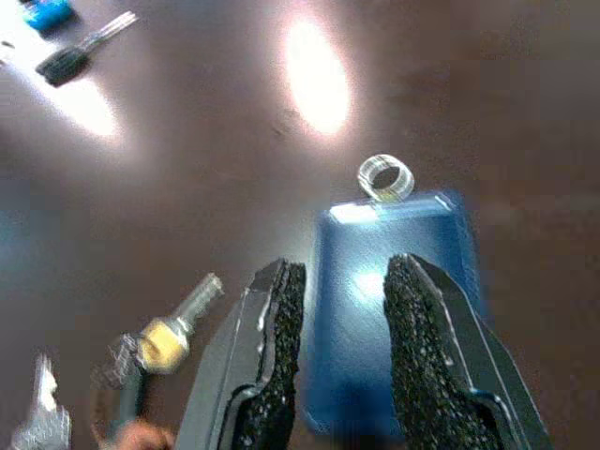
how far away is the surface at (307, 239) from the camera in this shot -> 191 mm
distance camera the surface at (342, 283) -> 166 mm
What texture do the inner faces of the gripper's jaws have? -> Rough and speckled
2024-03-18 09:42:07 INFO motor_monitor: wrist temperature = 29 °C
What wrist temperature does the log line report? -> The log line reports a wrist temperature of 29 °C.
What's the distance between the blue card tag at (349, 319) and the surface at (486, 269)? -> 58 mm
distance camera the blue card tag at (349, 319) -> 155 mm
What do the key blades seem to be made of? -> They seem to be made of metal.
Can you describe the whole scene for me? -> A gripper with two dark jaws reaches over a dark brown, shiny surface towards a flat blue rectangular object with a ring at its far end. Several keys and other small items lie to the left, and some of them are blurry. Bright lights reflect off the surface.
